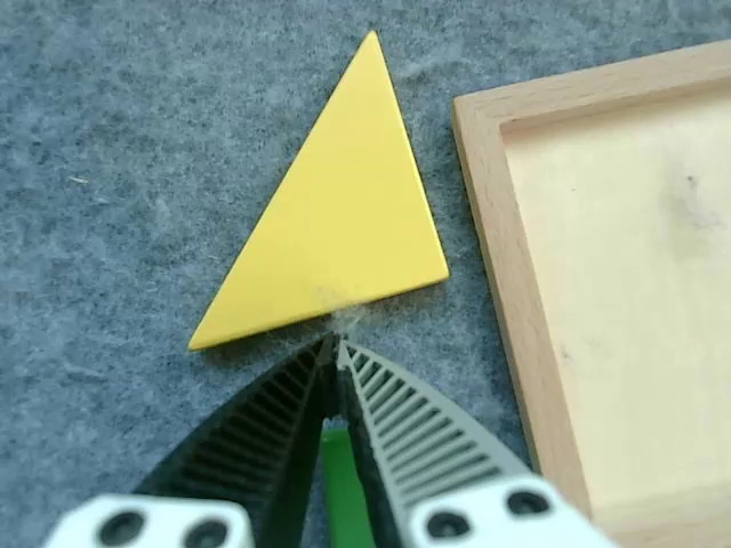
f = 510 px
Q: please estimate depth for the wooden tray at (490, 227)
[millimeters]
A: Estimated at 130 millimeters.
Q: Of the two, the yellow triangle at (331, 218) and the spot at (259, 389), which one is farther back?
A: The yellow triangle at (331, 218), by depth.
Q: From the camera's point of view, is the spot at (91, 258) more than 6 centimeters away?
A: Yes.
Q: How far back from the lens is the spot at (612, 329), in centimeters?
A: Roughly 13.1 centimeters from the viewpoint.
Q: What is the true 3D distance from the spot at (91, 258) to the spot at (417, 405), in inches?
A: The distance is about 3.9 inches.
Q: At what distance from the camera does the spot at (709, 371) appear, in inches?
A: 5.1 inches from the camera.
